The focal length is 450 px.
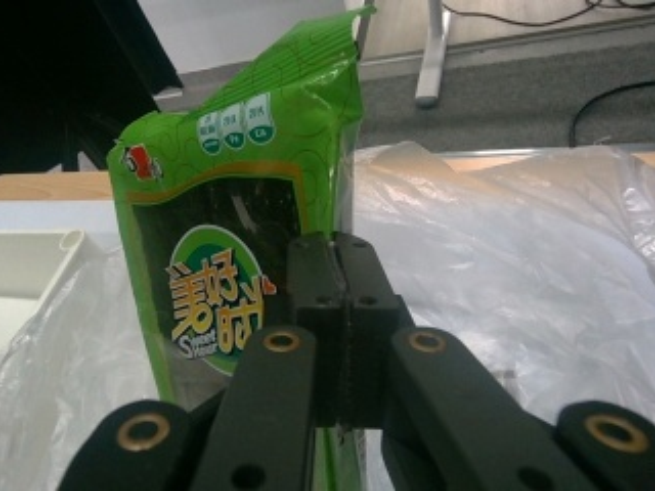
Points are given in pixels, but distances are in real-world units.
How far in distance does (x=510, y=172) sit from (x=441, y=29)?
4.926ft

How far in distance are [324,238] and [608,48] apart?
5.370 ft

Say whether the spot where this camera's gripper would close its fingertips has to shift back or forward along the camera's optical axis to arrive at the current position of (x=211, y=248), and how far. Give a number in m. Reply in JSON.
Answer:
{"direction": "forward", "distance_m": 0.024}

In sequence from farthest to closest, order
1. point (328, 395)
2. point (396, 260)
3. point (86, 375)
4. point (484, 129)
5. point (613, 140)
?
point (484, 129)
point (613, 140)
point (396, 260)
point (86, 375)
point (328, 395)

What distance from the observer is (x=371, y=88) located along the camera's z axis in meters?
1.535

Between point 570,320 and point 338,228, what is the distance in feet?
0.542

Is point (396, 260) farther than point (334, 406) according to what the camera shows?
Yes

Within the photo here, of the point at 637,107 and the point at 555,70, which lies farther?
the point at 555,70

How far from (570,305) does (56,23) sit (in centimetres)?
142.2

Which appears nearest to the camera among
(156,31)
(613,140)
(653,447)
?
(653,447)

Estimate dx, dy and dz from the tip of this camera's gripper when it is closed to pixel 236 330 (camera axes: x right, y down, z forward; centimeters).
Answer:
(-2.8, 2.0, 2.6)

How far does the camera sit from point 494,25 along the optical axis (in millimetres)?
1587

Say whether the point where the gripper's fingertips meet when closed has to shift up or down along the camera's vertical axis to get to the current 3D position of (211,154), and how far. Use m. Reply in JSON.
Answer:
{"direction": "up", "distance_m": 0.032}

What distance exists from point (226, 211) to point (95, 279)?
0.119 meters

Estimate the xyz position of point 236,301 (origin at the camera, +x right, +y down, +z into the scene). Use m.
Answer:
(-0.028, 0.017, 0.136)

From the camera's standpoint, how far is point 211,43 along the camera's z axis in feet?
5.669

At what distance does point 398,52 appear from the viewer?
1622mm

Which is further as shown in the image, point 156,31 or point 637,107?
point 156,31

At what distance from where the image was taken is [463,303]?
26.4 cm

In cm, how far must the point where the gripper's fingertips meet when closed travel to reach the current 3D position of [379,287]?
2.9

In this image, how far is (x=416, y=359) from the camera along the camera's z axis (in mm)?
69

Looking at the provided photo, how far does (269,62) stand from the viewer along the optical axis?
0.124 metres

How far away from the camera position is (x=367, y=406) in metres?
0.082

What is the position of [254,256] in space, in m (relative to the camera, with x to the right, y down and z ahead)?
(-0.021, 0.003, 0.130)

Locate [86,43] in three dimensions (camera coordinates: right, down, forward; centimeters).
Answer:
(-68.1, -57.2, 119.9)

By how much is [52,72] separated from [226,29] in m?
0.664

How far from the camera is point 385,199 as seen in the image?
0.860ft
